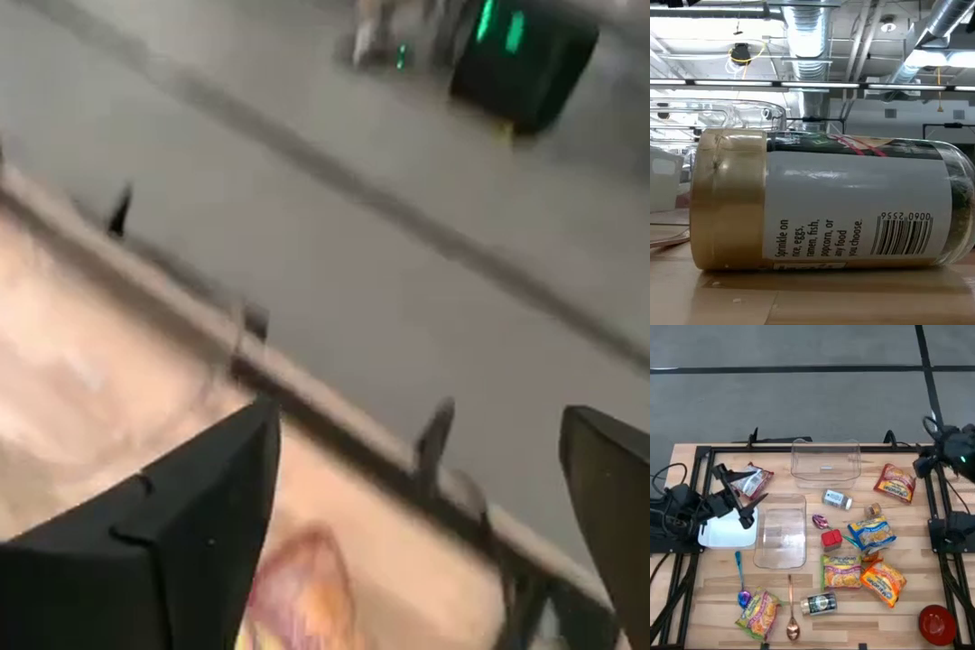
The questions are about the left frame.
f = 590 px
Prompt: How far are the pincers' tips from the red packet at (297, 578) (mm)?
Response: 340

